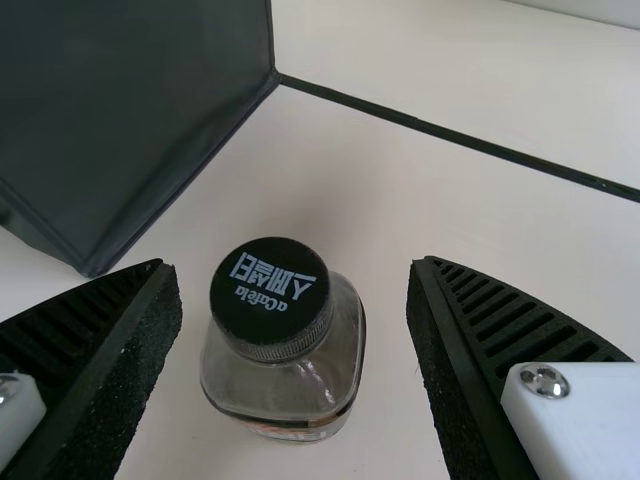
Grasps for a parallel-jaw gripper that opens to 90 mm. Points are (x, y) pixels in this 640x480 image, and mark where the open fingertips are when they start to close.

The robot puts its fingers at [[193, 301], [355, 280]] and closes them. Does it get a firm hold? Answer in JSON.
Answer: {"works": true}

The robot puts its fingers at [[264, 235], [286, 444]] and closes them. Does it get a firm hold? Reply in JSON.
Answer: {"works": true}

